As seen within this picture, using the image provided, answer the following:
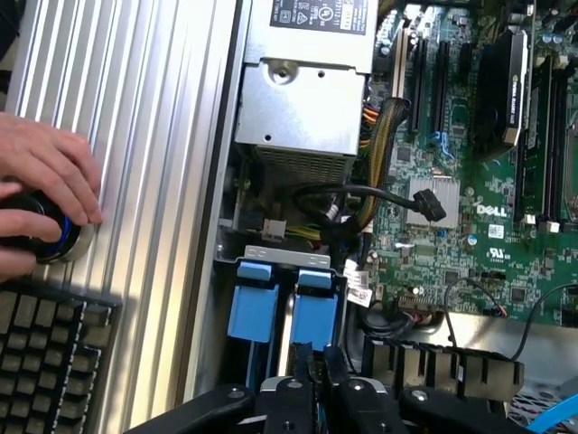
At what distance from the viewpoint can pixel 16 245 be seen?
303mm

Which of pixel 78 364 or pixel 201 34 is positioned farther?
pixel 201 34

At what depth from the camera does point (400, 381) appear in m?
0.233

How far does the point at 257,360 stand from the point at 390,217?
0.181 metres

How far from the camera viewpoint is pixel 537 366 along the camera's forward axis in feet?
1.027

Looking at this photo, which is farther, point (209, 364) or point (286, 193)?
point (286, 193)

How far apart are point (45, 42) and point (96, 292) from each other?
0.274 metres

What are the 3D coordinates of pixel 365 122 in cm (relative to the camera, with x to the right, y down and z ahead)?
(6.5, -8.4, 30.0)

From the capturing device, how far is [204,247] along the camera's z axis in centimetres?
17.2

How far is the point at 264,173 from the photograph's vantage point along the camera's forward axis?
0.720ft

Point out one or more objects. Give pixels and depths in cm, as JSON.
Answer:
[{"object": "disk", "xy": [312, 312], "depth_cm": 18.0}, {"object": "keyboard", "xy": [45, 353], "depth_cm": 30.6}]

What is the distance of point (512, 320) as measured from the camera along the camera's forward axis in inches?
12.16

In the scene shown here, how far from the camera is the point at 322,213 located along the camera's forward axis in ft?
1.058

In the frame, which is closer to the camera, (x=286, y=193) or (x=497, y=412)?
(x=497, y=412)

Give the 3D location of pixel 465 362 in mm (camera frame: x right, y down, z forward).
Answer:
(118, 93, 234)

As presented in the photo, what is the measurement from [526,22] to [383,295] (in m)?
0.241

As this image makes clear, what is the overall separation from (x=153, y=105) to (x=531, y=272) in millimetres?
395

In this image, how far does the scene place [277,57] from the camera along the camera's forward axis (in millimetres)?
183
